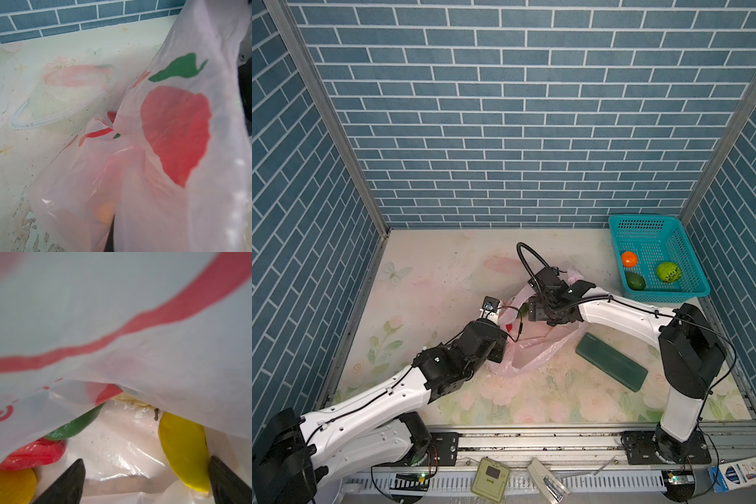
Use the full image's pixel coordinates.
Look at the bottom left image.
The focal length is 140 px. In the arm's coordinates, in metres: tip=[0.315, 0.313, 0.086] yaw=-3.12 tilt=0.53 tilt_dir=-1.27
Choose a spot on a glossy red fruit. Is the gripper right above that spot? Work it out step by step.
Glossy red fruit: pixel (37, 455)
Spot straight below the gripper: (152, 432)
Gap right in the picture ≈ -0.117 m
Gap up in the picture ≈ -0.017 m
Picture right, in the arm's axes = (cos(yaw), sin(yaw)) = (cos(-3.12), sin(-3.12)) = (-1.000, -0.022)
Picture up, in the arm's axes = (-sin(yaw), cos(yaw)) = (0.022, -1.000)
Move = gap right × picture right + gap up × picture up = -0.117 × (-1.000, -0.022) + (-0.017) × (0.022, -1.000) = (0.117, 0.020) m
Target = tip + move = (0.315, 0.313) + (0.117, 0.020) = (0.432, 0.333) m
Distance to move = √(0.117² + 0.020²) = 0.119 m
Lined up (within 0.02 m)? 0.119 ≥ 0.02, so no
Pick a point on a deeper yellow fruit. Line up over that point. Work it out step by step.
Deeper yellow fruit: pixel (5, 487)
Spot straight below the gripper: (152, 432)
Gap right in the picture ≈ -0.145 m
Gap up in the picture ≈ -0.045 m
Picture right, in the arm's axes = (cos(yaw), sin(yaw)) = (cos(-3.12), sin(-3.12)) = (-1.000, -0.022)
Picture up, in the arm's axes = (-sin(yaw), cos(yaw)) = (0.022, -1.000)
Move = gap right × picture right + gap up × picture up = -0.145 × (-1.000, -0.022) + (-0.045) × (0.022, -1.000) = (0.144, 0.048) m
Target = tip + move = (0.315, 0.313) + (0.144, 0.048) = (0.459, 0.361) m
Distance to move = √(0.144² + 0.048²) = 0.152 m
Lined up already (within 0.02 m)? 0.152 ≥ 0.02, so no
